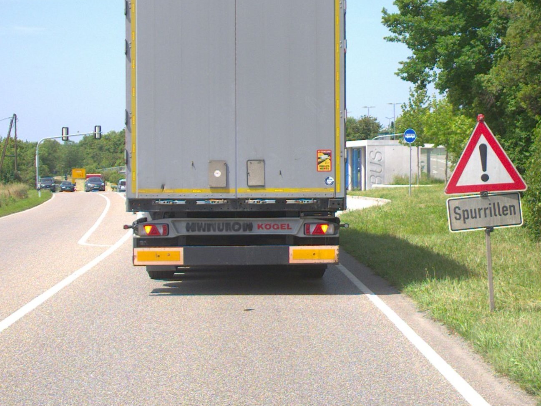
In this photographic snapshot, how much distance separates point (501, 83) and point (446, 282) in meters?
26.7

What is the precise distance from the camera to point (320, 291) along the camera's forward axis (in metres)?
16.5

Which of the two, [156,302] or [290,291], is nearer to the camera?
[156,302]

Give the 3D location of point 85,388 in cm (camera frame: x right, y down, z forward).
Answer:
(-125, 125, 968)

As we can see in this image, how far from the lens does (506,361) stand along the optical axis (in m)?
10.7

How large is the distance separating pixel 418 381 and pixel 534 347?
1333 millimetres

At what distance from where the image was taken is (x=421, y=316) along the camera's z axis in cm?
1435

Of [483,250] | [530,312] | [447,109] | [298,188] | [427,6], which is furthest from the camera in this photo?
[447,109]

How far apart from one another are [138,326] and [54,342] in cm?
127

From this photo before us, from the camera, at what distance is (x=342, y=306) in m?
15.3

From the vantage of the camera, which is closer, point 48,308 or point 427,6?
point 48,308

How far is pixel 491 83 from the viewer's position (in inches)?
1685

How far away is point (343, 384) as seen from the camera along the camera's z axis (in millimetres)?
9917

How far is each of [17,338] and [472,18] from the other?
33127 millimetres

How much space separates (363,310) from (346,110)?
2.21 m

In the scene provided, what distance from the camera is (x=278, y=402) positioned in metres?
9.12

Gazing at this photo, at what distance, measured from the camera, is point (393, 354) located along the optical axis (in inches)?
452

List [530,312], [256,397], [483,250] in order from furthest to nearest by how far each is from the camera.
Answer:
1. [483,250]
2. [530,312]
3. [256,397]

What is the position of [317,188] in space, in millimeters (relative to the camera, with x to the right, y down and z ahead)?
(527, -162, 16036)

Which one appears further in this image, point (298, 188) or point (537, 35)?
point (537, 35)

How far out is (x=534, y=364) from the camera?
10173 millimetres

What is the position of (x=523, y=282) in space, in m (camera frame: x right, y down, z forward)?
(2.97, 0.93, 16.79)

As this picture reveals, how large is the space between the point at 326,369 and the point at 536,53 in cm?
2780
